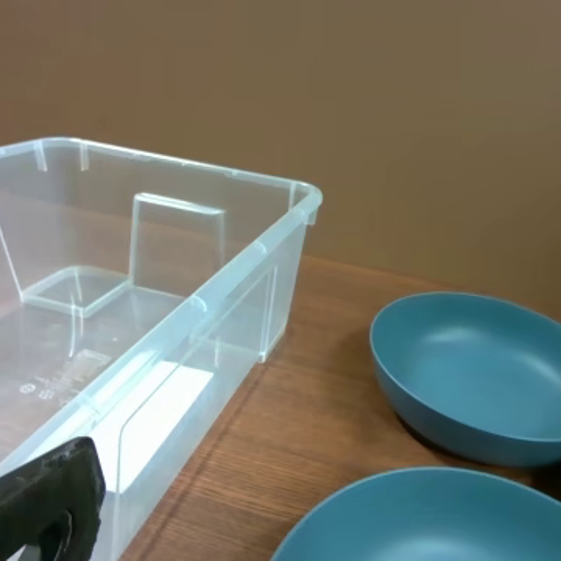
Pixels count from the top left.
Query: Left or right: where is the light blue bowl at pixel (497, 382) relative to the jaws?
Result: Right, no doubt.
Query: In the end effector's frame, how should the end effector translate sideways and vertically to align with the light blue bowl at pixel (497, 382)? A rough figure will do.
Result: Go 12 cm right and 20 cm down.
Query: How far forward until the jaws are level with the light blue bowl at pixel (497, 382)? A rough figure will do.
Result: 30 cm along the approach axis.
